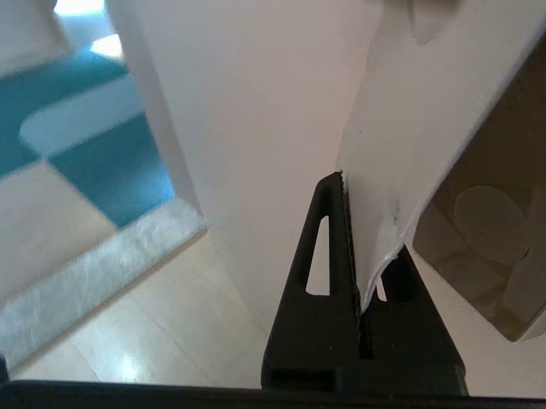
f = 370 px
Input: camera to the surface at (52, 53) distance pls
Tell me briefly.
Output: Roughly 3.04 meters from the viewpoint.
Input: Which is nearer in depth, the surface at (483, 165) or the surface at (29, 66)? Tell me briefly.
Output: That's the surface at (483, 165).
Input: In this picture, how far from the camera is the surface at (536, 215)? Tell me briefly.
Output: I'd say 0.13 meters.
Input: Can you tell how far the surface at (113, 74) is from the camera? Tell me briefly.
Output: Around 2.69 meters.
Input: Based on this photo, what's the distance between the surface at (174, 305) and the surface at (29, 66)? Tell me briefly.
Output: They're about 2.68 meters apart.
Input: Is the surface at (174, 305) further back in the scene than the surface at (74, 168)? Write 1 for yes and 0 for no.
Output: 0
Input: From the surface at (536, 215), how far is the surface at (113, 74)? Tell me briefly.
Output: I'd say 2.98 meters.
